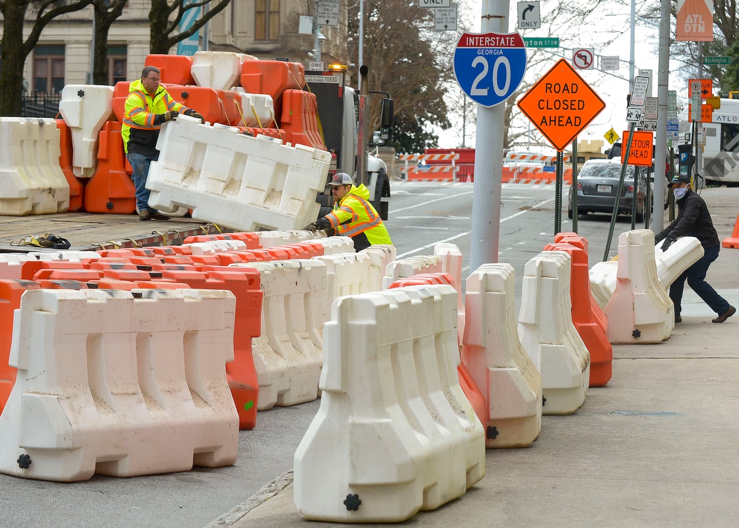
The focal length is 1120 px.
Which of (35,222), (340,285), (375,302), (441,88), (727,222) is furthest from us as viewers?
(441,88)

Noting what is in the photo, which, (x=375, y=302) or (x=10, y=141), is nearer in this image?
(x=375, y=302)

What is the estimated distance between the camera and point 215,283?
7262 mm

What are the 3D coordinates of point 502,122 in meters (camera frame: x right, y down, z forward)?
(1.31, -1.40, 11.03)

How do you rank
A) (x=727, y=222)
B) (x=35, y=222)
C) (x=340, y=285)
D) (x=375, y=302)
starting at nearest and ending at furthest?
(x=375, y=302) → (x=340, y=285) → (x=35, y=222) → (x=727, y=222)

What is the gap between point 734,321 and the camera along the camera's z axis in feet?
45.9

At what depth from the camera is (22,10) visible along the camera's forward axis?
85.4 feet

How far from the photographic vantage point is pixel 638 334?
40.1 ft

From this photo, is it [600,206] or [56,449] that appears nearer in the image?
[56,449]

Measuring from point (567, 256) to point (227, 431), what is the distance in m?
3.49

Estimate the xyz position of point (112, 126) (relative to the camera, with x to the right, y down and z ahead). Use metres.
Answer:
(-3.28, -1.75, 14.29)

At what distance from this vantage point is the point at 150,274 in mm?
6984

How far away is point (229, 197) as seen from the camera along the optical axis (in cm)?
1315

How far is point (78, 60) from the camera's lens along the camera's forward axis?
195 feet

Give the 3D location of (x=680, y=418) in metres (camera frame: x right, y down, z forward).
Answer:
(2.25, 1.12, 8.09)

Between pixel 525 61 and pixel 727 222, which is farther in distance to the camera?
pixel 727 222

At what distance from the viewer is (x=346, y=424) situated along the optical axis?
5.23 meters

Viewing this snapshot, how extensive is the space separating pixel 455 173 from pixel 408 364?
5133 cm

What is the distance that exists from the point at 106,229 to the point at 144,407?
227 inches

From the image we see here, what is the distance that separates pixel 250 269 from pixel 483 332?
5.83ft

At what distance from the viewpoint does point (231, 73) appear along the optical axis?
54.5 ft

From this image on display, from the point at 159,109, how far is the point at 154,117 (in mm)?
591

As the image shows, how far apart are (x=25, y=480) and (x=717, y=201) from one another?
38303 millimetres
